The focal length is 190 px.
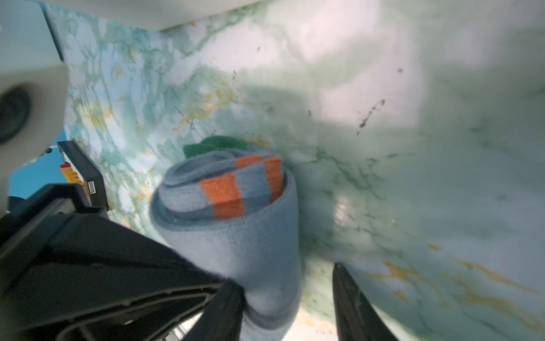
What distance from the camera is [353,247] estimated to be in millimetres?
90

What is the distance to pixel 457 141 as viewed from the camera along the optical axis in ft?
0.201

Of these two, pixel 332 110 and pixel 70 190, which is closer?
pixel 332 110

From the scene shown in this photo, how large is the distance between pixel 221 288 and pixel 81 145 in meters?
0.427

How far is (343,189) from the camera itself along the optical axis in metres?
0.086

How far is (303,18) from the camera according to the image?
7.9cm

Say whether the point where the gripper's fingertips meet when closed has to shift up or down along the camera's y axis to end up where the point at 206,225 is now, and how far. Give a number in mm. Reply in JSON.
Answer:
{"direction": "up", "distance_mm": 31}

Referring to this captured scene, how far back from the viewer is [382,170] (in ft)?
0.248

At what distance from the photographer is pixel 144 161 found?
0.200 m

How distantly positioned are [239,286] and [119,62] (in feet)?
0.725

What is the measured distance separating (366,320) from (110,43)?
27.4 cm

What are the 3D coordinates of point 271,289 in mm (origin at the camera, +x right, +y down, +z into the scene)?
(-7, 50, 83)

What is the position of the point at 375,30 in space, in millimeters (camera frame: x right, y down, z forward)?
(31, -44, 66)

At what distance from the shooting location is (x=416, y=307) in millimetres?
80

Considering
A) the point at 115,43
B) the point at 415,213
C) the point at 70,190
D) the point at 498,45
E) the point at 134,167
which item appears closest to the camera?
the point at 498,45

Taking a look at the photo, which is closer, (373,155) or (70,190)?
(373,155)

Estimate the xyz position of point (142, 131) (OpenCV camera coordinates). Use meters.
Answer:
(-0.142, -0.032, 0.186)

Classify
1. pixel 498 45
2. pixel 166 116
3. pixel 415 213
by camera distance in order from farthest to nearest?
pixel 166 116 > pixel 415 213 > pixel 498 45

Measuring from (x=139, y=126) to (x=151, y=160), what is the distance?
34 millimetres

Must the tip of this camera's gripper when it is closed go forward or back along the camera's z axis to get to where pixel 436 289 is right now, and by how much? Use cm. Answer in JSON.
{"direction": "back", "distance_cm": 2.0}

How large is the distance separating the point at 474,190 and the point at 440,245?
2.2 cm

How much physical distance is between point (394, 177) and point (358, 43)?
0.049 m

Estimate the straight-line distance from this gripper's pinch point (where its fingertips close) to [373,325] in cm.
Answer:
4.5

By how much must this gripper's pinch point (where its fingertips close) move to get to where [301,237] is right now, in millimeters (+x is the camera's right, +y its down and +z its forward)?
(9, -13, 11)

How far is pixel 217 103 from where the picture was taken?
0.118m

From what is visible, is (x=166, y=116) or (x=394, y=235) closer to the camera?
(x=394, y=235)

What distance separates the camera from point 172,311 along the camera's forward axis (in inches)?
4.00
